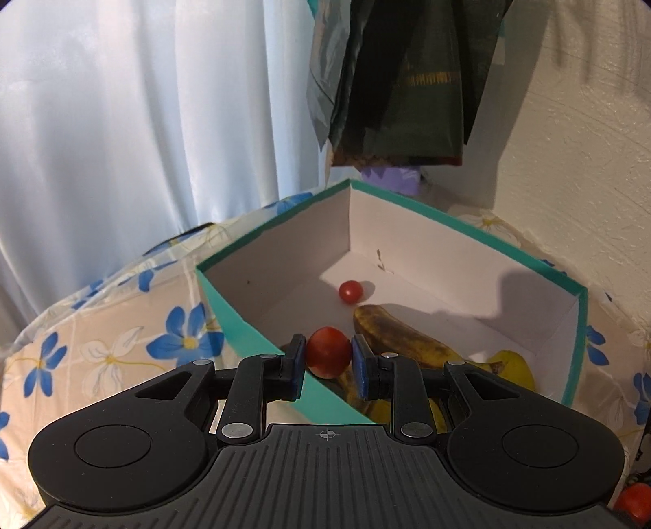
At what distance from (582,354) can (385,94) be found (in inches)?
11.71

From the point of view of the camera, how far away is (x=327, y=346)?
137mm

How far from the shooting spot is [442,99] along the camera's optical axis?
0.24 meters

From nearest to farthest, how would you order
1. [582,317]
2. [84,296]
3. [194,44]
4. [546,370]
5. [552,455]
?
[552,455], [582,317], [546,370], [194,44], [84,296]

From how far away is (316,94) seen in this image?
0.33 meters

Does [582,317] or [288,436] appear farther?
[582,317]

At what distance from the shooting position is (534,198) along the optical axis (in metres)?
0.39

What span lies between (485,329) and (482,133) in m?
0.32

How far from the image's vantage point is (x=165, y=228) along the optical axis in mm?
464

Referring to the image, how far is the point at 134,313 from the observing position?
0.34 m

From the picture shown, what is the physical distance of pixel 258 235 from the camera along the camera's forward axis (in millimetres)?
280

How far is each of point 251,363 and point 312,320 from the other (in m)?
0.24

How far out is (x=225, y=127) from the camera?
41.3cm

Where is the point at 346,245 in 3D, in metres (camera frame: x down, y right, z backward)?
(-0.031, 0.027, -0.405)

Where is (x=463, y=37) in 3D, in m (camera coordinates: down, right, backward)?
(-0.236, 0.140, -0.219)

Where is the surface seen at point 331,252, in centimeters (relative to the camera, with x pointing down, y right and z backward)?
(-2.2, 0.7, -38.9)

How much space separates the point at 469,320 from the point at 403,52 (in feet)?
0.97

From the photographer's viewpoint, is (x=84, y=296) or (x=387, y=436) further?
(x=84, y=296)

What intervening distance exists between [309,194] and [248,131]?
14.7 centimetres

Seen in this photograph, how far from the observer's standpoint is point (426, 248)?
1.063 feet

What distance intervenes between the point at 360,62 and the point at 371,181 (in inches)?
7.45

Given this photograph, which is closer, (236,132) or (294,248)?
(294,248)

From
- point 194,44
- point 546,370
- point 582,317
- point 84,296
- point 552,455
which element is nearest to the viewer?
point 552,455
